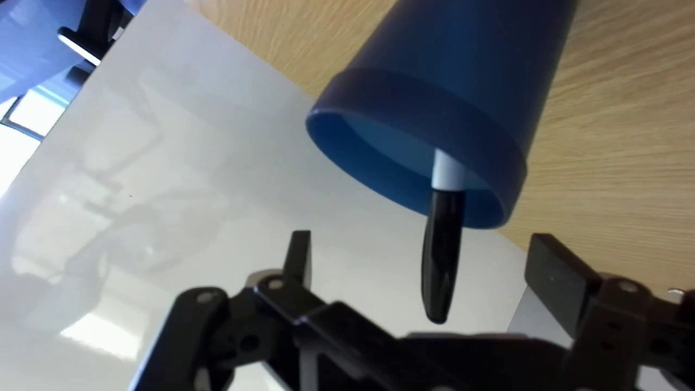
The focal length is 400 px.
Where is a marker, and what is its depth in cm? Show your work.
Location: (445, 220)
Endpoints: (425, 235), (460, 239)
Span in the image = sqrt((460 - 425)^2 + (239 - 235)^2) = 35 px
Real span ≈ 1.3 cm
Distance from the camera = focal length * real span / span in the image = 400 * 1.3 / 35 = 14.9 cm
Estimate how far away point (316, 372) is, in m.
0.098
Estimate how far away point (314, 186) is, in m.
0.528
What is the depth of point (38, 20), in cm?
103.3
